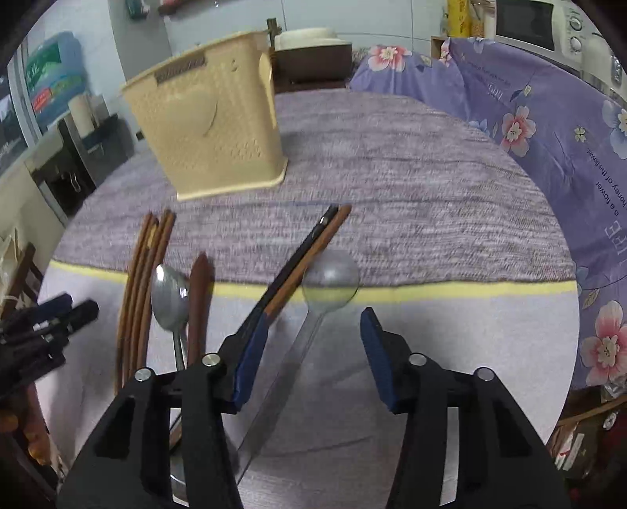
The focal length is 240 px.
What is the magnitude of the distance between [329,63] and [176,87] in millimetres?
582

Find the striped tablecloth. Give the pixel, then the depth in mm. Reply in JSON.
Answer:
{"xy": [431, 204], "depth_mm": 189}

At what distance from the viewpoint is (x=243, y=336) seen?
89 mm

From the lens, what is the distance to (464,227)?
0.549 ft

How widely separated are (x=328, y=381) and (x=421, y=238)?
0.394 ft

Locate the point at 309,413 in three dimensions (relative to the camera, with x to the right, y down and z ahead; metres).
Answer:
(-0.002, 0.083, 0.105)

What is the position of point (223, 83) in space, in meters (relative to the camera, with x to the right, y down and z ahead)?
(-0.072, -0.134, 0.147)

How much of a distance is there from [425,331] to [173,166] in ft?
0.876

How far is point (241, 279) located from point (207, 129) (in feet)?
0.449

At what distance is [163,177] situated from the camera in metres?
0.297

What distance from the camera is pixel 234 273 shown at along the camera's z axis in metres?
0.170

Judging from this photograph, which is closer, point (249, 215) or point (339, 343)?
point (339, 343)

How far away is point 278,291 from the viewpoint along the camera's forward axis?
0.488ft

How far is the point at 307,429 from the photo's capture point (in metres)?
0.099

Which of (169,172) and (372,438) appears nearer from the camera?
(372,438)

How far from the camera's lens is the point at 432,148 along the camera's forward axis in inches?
10.00

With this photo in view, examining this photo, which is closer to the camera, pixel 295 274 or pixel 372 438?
pixel 372 438

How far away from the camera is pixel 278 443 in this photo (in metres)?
0.095

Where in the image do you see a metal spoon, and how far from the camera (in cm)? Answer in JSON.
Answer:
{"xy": [170, 300], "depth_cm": 14.8}
